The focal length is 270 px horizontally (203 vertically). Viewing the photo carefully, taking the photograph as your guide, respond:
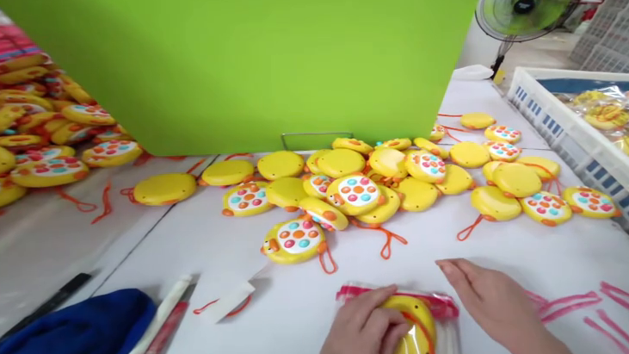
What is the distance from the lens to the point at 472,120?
2.095ft

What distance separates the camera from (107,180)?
63.2cm

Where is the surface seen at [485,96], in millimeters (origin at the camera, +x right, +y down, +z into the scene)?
(600, -377, 809)

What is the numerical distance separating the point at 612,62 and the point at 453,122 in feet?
10.469

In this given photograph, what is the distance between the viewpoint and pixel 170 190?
21.86 inches

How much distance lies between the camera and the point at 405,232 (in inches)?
17.78

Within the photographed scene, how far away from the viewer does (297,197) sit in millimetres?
491

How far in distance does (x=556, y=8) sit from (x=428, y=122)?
1429mm

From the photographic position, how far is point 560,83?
2.557 feet

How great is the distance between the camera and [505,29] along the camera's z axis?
3.848 ft

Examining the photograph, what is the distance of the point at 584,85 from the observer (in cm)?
72.8

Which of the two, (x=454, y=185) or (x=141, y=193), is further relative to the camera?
(x=141, y=193)

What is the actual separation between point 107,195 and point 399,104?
58.0cm

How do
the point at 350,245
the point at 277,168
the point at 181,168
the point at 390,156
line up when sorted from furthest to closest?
the point at 181,168 → the point at 277,168 → the point at 390,156 → the point at 350,245

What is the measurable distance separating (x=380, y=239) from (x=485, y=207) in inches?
7.75

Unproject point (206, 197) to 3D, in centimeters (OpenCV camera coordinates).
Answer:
(-18.5, 4.3, 56.4)

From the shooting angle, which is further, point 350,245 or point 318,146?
point 318,146

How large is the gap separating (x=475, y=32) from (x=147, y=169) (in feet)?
8.875

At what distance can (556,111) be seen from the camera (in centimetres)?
55.4

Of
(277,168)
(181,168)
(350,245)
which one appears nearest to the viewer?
(350,245)

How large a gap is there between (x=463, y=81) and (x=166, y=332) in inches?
44.97

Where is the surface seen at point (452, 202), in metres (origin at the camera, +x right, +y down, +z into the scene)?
(0.258, 0.066, 0.478)
